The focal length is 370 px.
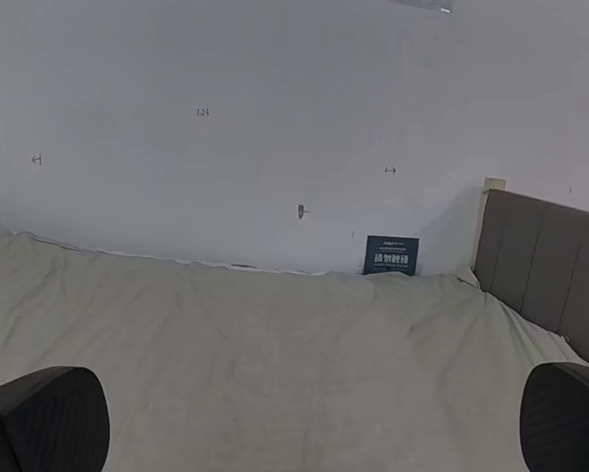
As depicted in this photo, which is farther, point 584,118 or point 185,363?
point 584,118

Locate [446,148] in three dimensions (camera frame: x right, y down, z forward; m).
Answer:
(0.502, -0.281, 1.128)

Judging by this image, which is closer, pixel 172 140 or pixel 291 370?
pixel 291 370

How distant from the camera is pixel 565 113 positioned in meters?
1.091

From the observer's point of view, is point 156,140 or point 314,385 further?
point 156,140

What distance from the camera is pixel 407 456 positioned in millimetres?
422

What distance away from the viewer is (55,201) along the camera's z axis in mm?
1168

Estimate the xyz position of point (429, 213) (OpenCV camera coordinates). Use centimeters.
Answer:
(44.9, -7.0, 118.0)

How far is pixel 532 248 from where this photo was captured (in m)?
0.785

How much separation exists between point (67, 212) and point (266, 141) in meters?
0.760

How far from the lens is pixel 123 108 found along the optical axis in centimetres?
109.5

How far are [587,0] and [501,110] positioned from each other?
0.713 meters

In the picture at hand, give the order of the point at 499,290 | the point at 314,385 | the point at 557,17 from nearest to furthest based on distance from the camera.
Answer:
the point at 314,385
the point at 499,290
the point at 557,17

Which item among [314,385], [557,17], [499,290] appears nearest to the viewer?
[314,385]

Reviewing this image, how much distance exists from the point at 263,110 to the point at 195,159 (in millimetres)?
266

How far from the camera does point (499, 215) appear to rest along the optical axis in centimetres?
97.8

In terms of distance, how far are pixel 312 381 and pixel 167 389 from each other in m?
0.231

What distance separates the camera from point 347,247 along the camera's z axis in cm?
120.7

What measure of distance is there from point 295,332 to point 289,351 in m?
0.082

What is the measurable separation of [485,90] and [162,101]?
3.542ft

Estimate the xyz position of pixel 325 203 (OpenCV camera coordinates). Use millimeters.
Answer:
(100, -101, 1173)

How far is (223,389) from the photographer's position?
545 millimetres

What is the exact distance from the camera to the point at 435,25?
103.0 centimetres
